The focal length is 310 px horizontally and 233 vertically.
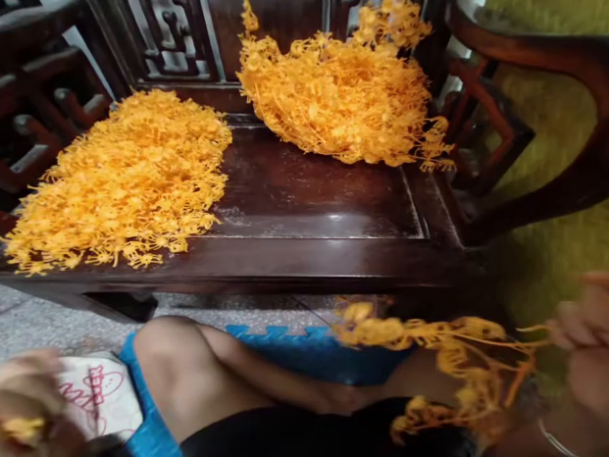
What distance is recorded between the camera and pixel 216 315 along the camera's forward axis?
0.666m

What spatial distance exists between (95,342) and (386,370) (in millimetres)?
593

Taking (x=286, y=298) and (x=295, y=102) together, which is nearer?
(x=295, y=102)

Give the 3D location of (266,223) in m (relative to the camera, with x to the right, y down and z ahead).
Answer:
(-0.051, -0.008, 0.434)

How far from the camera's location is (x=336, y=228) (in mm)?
422

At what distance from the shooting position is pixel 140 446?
0.499 m

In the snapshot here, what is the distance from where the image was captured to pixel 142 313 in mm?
630

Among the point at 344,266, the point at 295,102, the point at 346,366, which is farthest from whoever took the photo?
the point at 346,366

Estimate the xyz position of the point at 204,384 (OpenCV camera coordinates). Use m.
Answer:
(-0.151, 0.314, 0.458)

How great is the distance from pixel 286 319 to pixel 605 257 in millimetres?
540

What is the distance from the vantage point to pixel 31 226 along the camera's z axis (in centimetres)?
38.9

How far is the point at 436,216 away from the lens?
433 mm

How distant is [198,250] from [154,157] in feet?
0.530

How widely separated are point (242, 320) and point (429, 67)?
0.717 meters

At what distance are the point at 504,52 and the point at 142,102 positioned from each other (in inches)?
21.10

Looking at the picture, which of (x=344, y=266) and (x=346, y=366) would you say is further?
(x=346, y=366)

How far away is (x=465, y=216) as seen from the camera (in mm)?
399

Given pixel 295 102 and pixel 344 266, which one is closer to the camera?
pixel 344 266

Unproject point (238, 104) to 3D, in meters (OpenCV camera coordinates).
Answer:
(-0.130, -0.328, 0.645)

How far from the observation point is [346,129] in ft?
1.493

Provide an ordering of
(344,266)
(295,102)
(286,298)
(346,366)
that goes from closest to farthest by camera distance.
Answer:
(344,266), (295,102), (346,366), (286,298)

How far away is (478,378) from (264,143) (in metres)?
0.551

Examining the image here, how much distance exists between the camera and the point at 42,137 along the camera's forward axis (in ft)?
1.462
